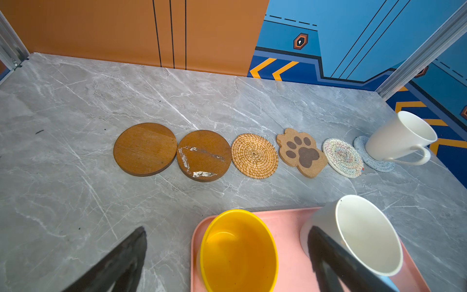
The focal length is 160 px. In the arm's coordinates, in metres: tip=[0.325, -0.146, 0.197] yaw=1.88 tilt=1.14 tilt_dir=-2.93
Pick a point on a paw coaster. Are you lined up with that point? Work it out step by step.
Paw coaster: at (300, 154)
Where the gripper would land if lowered vertically: (207, 255)
Error right in the picture ≈ 0.215 m
Error up in the picture ≈ 0.197 m
Picture right, in the arm's axes = (cos(yaw), sin(yaw)) = (cos(1.88), sin(1.88)) = (-0.304, 0.953)
Picture up, in the arm's axes = (-sin(yaw), cos(yaw)) = (-0.953, -0.304)
Move = error right * picture right + error up * picture up = 0.215 * (-0.304, 0.953) + 0.197 * (-0.953, -0.304) = (-0.253, 0.145) m
Goal = tip + move = (0.325, -0.146) + (-0.253, 0.145) = (0.072, -0.001) m
Distance to move = sqrt((-0.253)^2 + 0.145^2) = 0.292 m
Lined up (within 0.02 m)? 0.292 >= 0.02, so no
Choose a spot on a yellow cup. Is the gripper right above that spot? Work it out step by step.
Yellow cup: at (237, 260)
Where the gripper would land if lowered vertically: (207, 255)
Error right in the picture ≈ 0.055 m
Error up in the picture ≈ 0.004 m
Picture right, in the arm's axes = (cos(yaw), sin(yaw)) = (cos(1.88), sin(1.88)) = (-0.304, 0.953)
Picture up, in the arm's axes = (-sin(yaw), cos(yaw)) = (-0.953, -0.304)
Move = error right * picture right + error up * picture up = 0.055 * (-0.304, 0.953) + 0.004 * (-0.953, -0.304) = (-0.021, 0.051) m
Goal = tip + move = (0.325, -0.146) + (-0.021, 0.051) = (0.304, -0.095) m
Distance to move = sqrt((-0.021)^2 + 0.051^2) = 0.055 m
Lined up (within 0.02 m)? 0.055 >= 0.02, so no
